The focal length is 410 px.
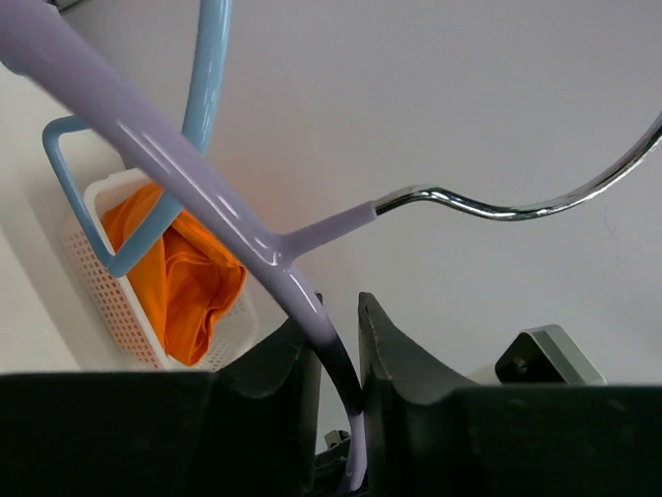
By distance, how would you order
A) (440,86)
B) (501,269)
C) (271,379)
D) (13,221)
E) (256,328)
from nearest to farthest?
1. (271,379)
2. (13,221)
3. (440,86)
4. (501,269)
5. (256,328)

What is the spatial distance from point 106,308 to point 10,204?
0.558 ft

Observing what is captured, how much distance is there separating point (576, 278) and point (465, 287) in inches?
6.76

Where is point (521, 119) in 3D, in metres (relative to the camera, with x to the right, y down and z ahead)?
(0.270, -0.189, 0.584)

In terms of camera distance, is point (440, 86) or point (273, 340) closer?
point (273, 340)

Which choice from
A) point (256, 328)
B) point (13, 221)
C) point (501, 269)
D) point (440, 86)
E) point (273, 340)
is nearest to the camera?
point (273, 340)

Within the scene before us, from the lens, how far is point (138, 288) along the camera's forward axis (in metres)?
0.511

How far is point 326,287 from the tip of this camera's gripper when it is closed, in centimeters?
59.0

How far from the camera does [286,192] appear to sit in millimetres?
696

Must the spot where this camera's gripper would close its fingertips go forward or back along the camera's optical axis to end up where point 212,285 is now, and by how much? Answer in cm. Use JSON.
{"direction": "forward", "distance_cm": 44.3}

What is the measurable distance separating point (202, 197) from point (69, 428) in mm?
49

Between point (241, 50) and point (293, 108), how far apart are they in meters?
0.122

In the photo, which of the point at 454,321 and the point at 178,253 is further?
the point at 454,321

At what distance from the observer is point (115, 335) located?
569 mm

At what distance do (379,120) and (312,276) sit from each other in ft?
0.962

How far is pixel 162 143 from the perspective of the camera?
0.068 metres

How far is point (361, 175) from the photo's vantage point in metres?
0.660

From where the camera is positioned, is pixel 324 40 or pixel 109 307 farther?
pixel 324 40

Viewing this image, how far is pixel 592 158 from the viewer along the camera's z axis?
1.909 feet

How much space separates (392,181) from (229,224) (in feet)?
1.946

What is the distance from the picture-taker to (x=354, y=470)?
0.545ft

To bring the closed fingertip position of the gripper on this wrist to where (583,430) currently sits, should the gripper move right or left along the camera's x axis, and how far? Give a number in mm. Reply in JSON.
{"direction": "right", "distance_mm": 18}

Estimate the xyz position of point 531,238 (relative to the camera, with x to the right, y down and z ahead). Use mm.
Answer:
(309, -17, 638)

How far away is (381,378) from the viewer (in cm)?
7.2

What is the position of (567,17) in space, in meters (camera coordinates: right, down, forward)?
(0.308, -0.309, 0.532)

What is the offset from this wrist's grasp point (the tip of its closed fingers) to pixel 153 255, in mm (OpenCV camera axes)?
(-226, -12, 346)

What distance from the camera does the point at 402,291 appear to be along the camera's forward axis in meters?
0.709
